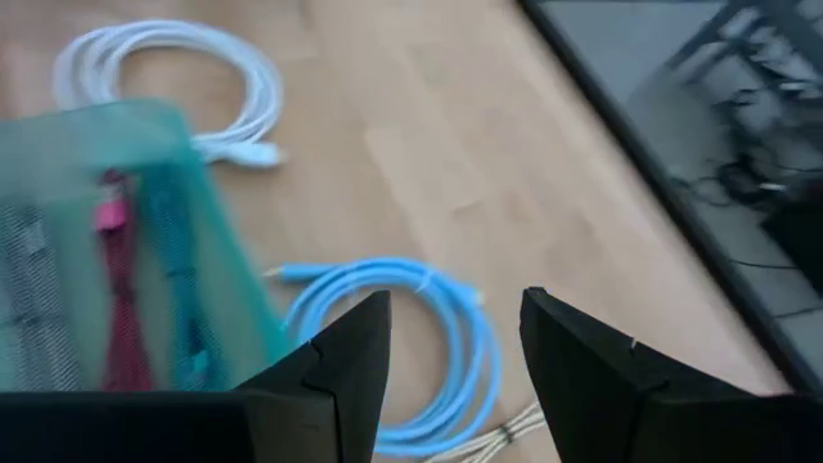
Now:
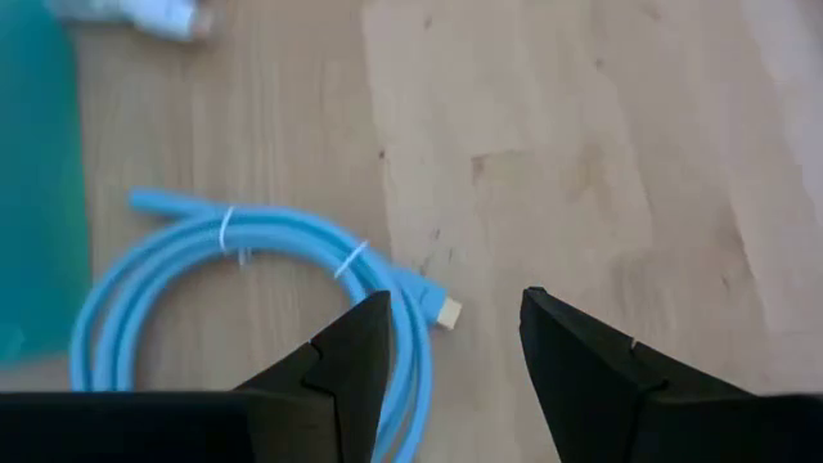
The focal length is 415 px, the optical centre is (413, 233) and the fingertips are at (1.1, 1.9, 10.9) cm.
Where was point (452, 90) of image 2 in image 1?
[429, 172]
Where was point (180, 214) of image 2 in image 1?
[315, 275]
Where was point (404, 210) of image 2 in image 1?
[433, 249]
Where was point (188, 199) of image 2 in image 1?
[316, 266]
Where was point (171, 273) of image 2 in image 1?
[322, 313]
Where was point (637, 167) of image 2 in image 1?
[535, 199]
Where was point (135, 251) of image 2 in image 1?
[295, 306]
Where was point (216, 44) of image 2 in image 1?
[284, 167]
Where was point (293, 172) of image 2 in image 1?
[361, 239]
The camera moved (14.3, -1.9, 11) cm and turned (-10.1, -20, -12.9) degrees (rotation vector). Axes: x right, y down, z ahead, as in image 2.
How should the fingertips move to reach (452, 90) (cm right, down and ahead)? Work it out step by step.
Same point in image 1: (429, 172)
Lens distortion: small
With the camera's turn undone = (429, 172) rotated by (10.1, 20, 12.9) degrees = (610, 109)
Parallax in x = 610 − 452 = 158 px
Pixels from centre = 610 − 413 = 197 px
Depth = (focal length × move right − pixels from centre × move ahead) ÷ parallax = (415 × 14.3 − 197 × 11) ÷ 158 = (5934.5 − 2167) ÷ 158 = 3767.5 ÷ 158 = 23.8 cm
Right of the camera = (x − centre x) × depth ÷ focal length = (452 − 413) × 23.8 ÷ 415 = 2.2 cm
Down from the camera = (y − centre y) × depth ÷ focal length = (90 − 233) × 23.8 ÷ 415 = -8.2 cm
Offset = (right, down, depth) − fingertips = (2.2, -8.2, 23.8) − (1.1, 1.9, 10.9) = (1.1, -10.1, 12.9) cm
Would closing now pinch that exact spot? no
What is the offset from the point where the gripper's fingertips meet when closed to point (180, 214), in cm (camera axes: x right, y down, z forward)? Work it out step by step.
Same point in image 1: (315, 275)
Lens distortion: small
With the camera's turn undone = (315, 275) rotated by (10.1, 20, 12.9) degrees = (462, 195)
Parallax in x = 462 − 180 = 282 px
Pixels from centre = 462 − 413 = 49 px
Depth = (focal length × move right − pixels from centre × move ahead) ÷ parallax = (415 × 14.3 − 49 × 11) ÷ 282 = (5934.5 − 539) ÷ 282 = 5395.5 ÷ 282 = 19.1 cm
Right of the camera = (x − centre x) × depth ÷ focal length = (180 − 413) × 19.1 ÷ 415 = -10.7 cm
Down from the camera = (y − centre y) × depth ÷ focal length = (214 − 233) × 19.1 ÷ 415 = -0.9 cm
Offset = (right, down, depth) − fingertips = (-10.7, -0.9, 19.1) − (1.1, 1.9, 10.9) = (-11.8, -2.8, 8.2) cm
Would closing now pinch that exact spot? no
